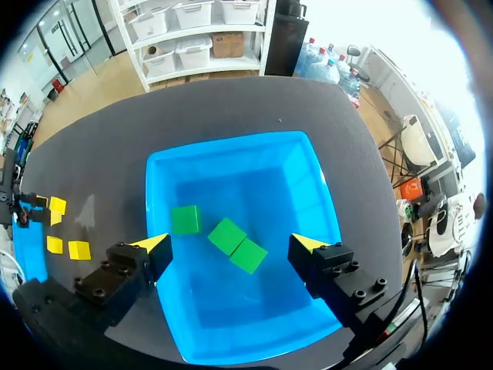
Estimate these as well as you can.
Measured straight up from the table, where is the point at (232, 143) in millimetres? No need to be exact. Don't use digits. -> Sixty-eight millimetres.
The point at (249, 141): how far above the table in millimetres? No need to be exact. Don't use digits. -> Sixty-eight millimetres.
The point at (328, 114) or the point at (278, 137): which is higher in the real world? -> The point at (278, 137).
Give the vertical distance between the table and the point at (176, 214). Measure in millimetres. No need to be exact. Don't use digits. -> Twenty-five millimetres.
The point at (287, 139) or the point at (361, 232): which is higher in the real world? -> The point at (287, 139).
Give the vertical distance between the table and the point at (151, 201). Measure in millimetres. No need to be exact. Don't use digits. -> Sixty-nine millimetres.
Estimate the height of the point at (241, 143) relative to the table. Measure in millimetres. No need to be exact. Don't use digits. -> Sixty-eight millimetres.
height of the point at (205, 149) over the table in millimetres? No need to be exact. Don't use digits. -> Sixty-nine millimetres.
